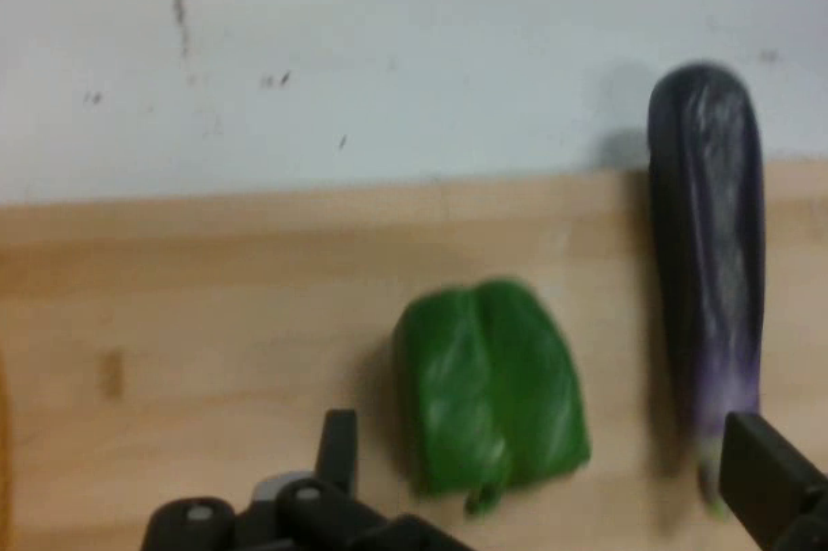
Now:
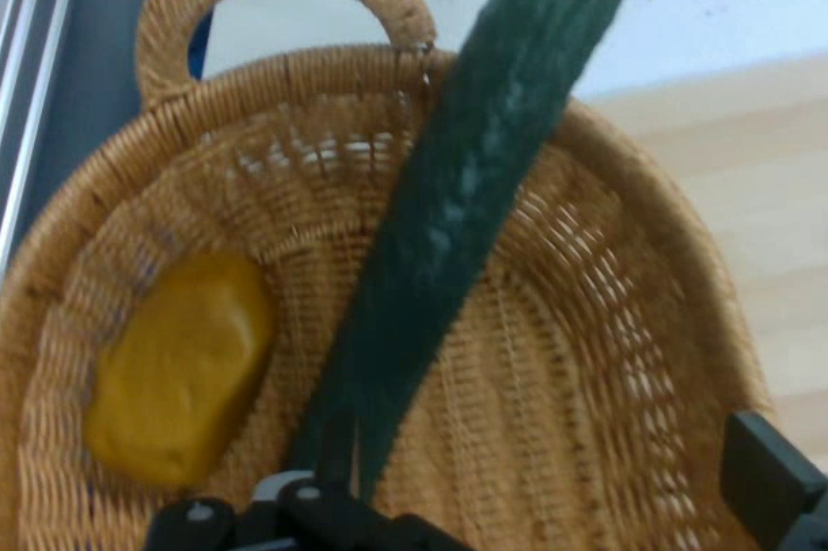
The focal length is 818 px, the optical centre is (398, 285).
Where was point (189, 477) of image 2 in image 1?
out of view
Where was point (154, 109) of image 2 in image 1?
out of view
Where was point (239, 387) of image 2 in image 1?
out of view
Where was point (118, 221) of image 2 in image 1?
out of view
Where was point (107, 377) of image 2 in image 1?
out of view
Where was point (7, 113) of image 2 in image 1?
out of view
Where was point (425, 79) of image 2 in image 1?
out of view
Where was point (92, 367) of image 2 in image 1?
out of view
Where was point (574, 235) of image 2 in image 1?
out of view
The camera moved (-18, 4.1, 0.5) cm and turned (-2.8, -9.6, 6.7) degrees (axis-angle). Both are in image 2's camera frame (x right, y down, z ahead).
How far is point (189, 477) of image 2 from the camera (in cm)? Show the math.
In image 1: out of view, so can't triangulate
Depth ≈ 31.2 cm
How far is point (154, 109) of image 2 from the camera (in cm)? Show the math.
In image 1: out of view, so can't triangulate
Depth ≈ 30.3 cm
